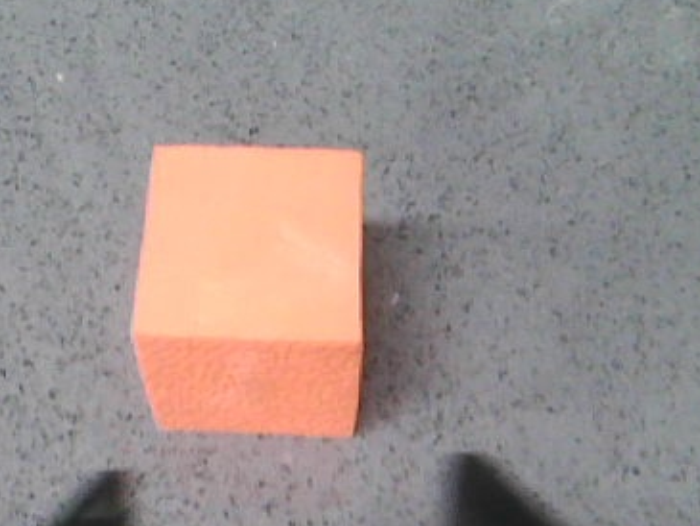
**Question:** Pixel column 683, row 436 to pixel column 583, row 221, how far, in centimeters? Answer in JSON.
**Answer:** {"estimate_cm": 8.2}

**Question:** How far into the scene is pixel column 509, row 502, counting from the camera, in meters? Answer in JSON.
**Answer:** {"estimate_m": 0.129}

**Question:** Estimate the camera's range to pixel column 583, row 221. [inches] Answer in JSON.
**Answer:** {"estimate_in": 13.2}

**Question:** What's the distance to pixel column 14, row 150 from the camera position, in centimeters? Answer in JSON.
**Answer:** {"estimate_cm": 34.0}

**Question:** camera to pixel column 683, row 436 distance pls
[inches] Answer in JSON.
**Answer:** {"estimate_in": 11.5}

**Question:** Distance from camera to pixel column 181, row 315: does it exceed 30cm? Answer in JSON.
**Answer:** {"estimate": false}

